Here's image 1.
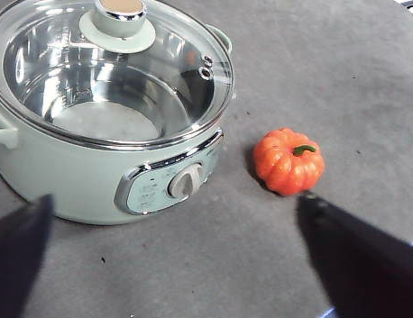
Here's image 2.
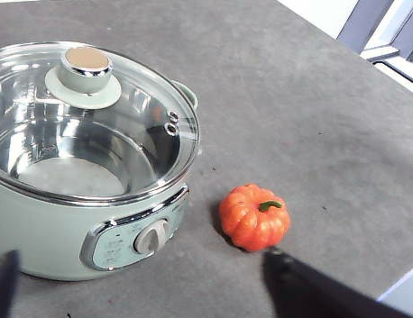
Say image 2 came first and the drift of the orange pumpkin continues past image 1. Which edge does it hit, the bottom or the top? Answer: The top.
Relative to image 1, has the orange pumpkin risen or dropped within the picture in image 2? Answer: Dropped.
